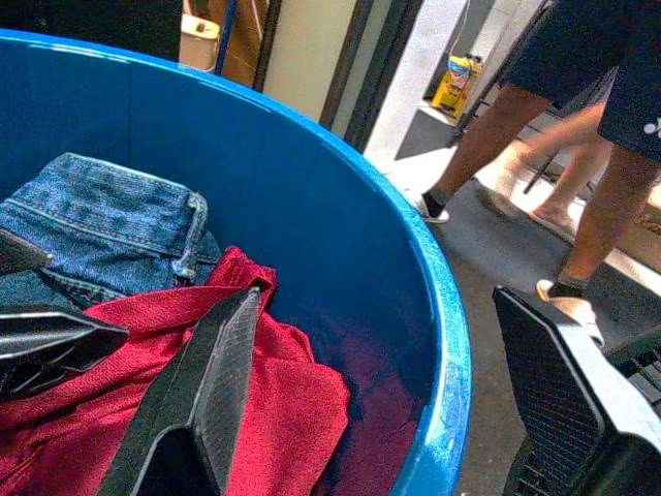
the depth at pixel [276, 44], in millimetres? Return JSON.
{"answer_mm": 1054}

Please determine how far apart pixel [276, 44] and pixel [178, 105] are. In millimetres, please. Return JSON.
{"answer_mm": 885}

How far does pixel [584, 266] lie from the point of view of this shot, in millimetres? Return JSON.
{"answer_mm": 1079}

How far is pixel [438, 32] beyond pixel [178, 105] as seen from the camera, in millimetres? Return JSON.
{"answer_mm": 773}

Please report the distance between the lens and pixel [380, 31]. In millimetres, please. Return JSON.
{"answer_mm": 930}

